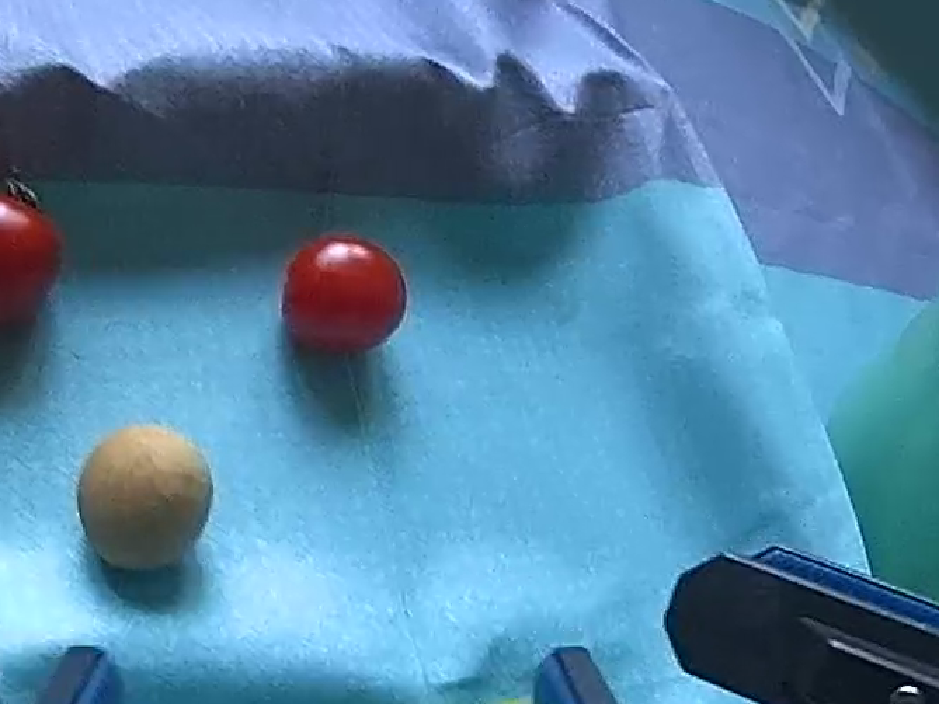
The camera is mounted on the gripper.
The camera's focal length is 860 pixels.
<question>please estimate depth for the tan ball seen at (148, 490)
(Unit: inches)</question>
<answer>6.0 inches</answer>
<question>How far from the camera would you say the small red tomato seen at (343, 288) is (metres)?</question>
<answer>0.187 metres</answer>
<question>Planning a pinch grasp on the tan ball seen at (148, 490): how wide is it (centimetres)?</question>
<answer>2.5 centimetres</answer>
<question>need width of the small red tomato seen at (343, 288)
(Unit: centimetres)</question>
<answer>2.7 centimetres</answer>
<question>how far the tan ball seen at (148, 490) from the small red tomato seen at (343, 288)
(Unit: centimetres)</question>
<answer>6.5 centimetres</answer>
